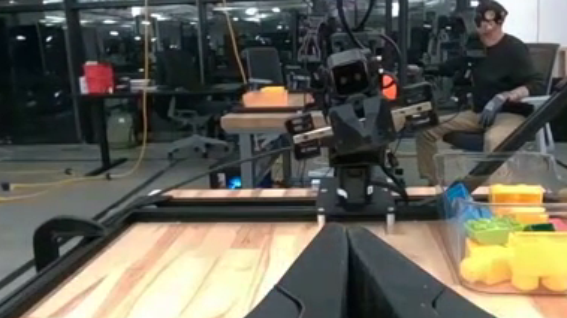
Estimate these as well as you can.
What distance is there between the surface at 373,190 and the surface at 54,166? Roughly is fine. Spell it out.
Five hundred nine centimetres

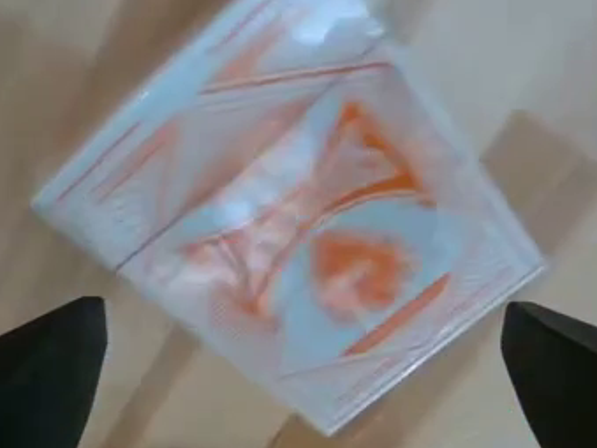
What distance is there between the surface at 175,328 and the surface at 111,441? Roughly is fine. Spell it out.
Four centimetres

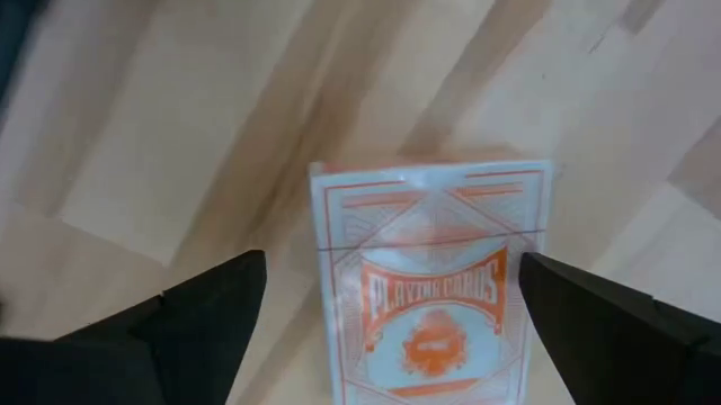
What distance is there between the surface at 430,161 and the surface at 501,218? Roughly is fine. Spell it out.
Three centimetres

